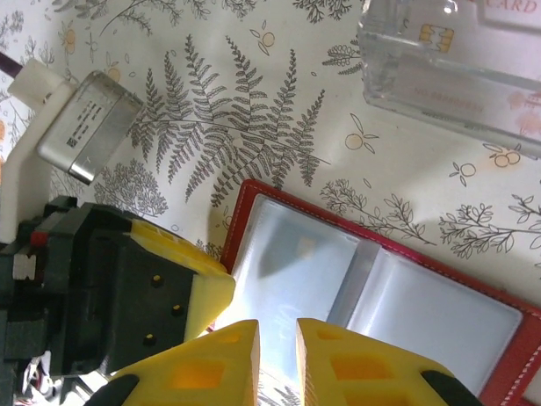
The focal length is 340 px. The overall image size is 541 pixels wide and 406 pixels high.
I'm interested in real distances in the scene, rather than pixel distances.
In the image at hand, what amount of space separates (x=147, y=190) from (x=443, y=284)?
0.192 m

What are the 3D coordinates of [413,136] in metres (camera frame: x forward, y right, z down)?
(0.156, 0.065, -0.030)

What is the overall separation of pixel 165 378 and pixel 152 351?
3.91 inches

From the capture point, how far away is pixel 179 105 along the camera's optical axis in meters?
0.219

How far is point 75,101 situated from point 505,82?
0.164m

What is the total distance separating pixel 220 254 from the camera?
21.6 cm

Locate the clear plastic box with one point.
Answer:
(456, 78)

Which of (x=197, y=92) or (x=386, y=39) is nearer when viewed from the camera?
(x=386, y=39)

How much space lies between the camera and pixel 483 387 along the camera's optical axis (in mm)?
150

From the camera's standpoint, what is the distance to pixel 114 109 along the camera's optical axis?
14.3cm

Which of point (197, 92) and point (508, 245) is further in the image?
point (197, 92)

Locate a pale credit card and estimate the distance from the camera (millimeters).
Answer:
(447, 30), 123 millimeters

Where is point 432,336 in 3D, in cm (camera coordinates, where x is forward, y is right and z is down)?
(15.3, 7.4, 6.0)

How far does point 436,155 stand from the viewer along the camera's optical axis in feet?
0.500

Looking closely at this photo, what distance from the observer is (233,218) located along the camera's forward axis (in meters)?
0.204

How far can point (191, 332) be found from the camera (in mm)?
159

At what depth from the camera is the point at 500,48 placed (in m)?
0.116

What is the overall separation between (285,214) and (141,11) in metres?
0.167

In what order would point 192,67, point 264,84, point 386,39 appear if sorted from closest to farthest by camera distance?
point 386,39 → point 264,84 → point 192,67
